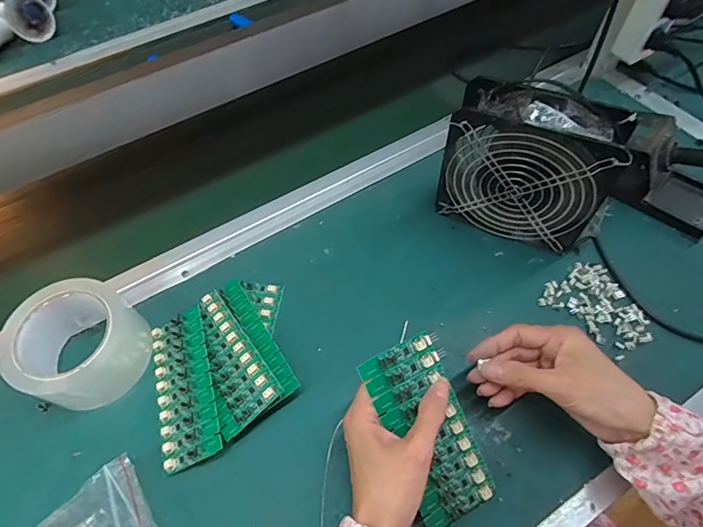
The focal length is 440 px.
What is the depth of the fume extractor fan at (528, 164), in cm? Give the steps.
Endpoints: (449, 125), (646, 180)
Actual size ≈ 20.2 cm
Size in pixels = sqrt((646 - 449)^2 + (180 - 125)^2) = 205 px
Depth = focal length * actual size / size in pixels = 440 * 20.2 / 205 = 43.4 cm
